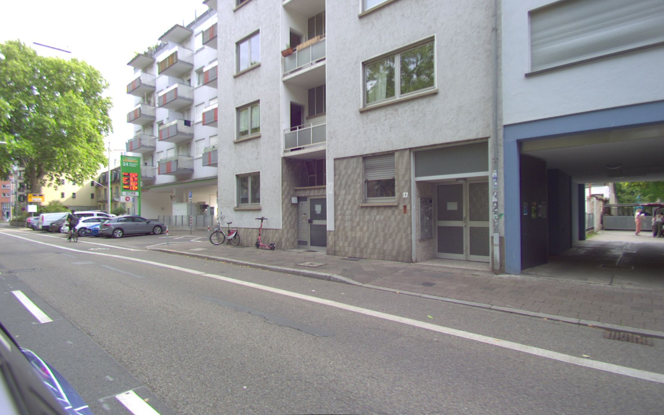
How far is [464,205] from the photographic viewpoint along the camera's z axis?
9764mm

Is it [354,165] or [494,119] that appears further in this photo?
[354,165]

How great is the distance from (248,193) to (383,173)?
21.8ft

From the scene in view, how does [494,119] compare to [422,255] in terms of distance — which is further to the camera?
[422,255]

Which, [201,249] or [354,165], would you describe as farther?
[201,249]

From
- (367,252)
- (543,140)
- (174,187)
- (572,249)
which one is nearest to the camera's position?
(543,140)

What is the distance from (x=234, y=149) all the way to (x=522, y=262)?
11.9 metres

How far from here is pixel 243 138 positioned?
1469 cm

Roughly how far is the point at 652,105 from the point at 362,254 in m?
7.20

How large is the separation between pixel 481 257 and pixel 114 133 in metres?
73.5

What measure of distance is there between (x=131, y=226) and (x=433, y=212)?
21.8 m

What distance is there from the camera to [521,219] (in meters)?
7.77

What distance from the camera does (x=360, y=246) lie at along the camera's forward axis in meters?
10.6

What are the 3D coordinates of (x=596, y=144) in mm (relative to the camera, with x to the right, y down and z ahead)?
(6066, -1347, 7758)

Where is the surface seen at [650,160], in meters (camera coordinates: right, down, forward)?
(9.40, -1.30, 10.03)

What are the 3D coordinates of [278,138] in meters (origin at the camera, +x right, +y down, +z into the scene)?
(-1.85, -2.51, 13.20)

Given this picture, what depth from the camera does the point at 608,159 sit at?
391 inches

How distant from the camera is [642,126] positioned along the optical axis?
21.5 feet

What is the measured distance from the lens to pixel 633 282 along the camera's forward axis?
22.2 ft

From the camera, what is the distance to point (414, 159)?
9563mm

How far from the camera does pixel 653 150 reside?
336 inches

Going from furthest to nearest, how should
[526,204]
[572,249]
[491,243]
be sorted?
[572,249] > [491,243] > [526,204]

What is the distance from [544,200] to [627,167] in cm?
496
